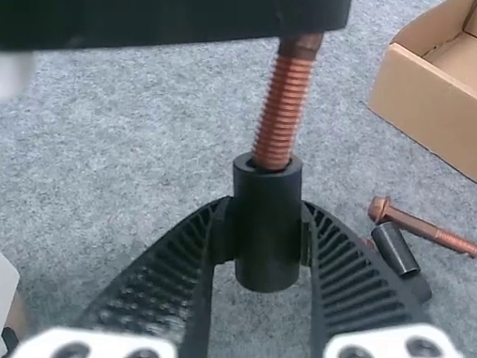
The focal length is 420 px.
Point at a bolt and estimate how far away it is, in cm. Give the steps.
Position in the image: (381, 211)
Edge pixels: (371, 204), (460, 252)
Apparent size = sqrt((460 - 371)^2 + (252 - 204)^2) = 101 px
Real size ≈ 6.6 cm
Distance = focal length * real size / apparent size = 420 * 6.6 / 101 = 27.4 cm
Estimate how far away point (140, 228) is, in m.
0.267
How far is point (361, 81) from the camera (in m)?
0.389
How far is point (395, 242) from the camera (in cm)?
26.7
